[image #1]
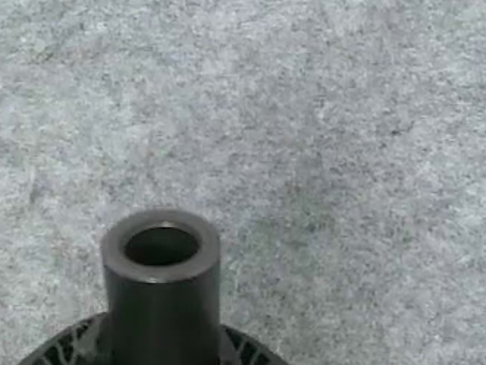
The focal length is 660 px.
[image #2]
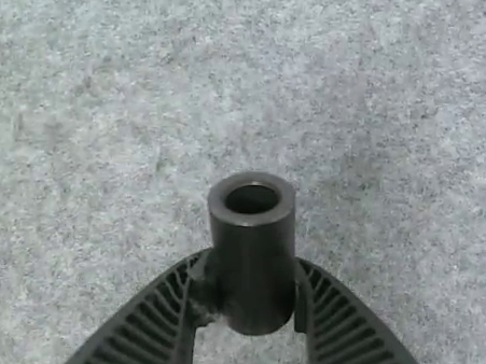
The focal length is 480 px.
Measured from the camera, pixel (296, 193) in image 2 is 25.5 centimeters away.
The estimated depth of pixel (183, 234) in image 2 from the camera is 25.2 centimeters.
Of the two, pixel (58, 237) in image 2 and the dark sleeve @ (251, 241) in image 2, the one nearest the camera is the dark sleeve @ (251, 241) in image 2.
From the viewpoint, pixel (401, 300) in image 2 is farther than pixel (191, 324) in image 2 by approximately 11.8 centimeters.
